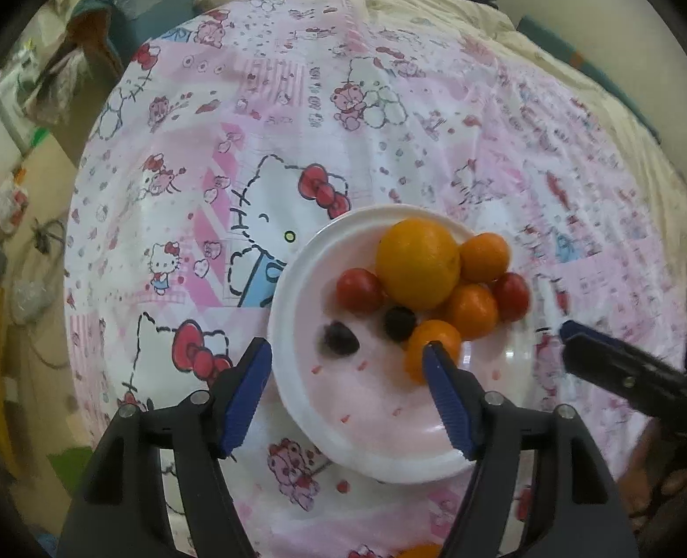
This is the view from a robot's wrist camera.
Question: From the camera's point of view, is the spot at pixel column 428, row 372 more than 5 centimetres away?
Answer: Yes.

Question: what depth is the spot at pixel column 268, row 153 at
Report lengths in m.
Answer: Around 0.213 metres.

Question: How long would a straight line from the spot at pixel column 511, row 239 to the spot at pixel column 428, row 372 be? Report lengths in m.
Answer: Around 0.189 metres.

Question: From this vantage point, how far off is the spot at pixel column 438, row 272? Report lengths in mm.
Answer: Around 160 millimetres.

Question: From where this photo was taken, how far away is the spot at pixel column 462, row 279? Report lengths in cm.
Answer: Around 18.1 centimetres.

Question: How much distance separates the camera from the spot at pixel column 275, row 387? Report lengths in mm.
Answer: Around 154 millimetres.

